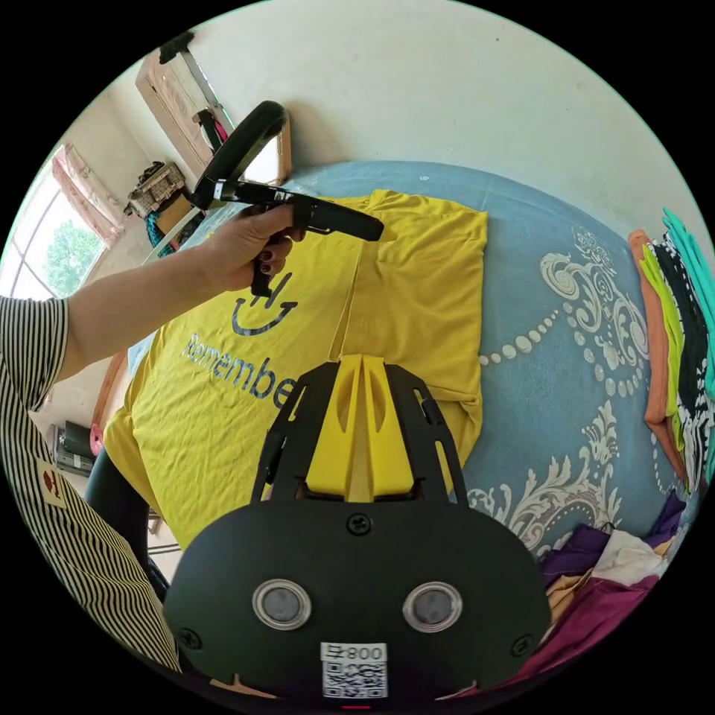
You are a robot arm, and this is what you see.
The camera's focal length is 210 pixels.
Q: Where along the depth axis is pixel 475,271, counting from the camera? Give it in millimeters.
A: 238 millimeters
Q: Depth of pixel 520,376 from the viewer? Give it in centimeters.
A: 18.2 centimeters
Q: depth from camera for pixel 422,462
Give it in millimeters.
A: 66 millimeters
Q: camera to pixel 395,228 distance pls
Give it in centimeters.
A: 30.3 centimeters
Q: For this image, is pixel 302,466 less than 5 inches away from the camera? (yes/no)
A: yes
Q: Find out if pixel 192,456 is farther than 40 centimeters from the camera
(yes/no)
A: no
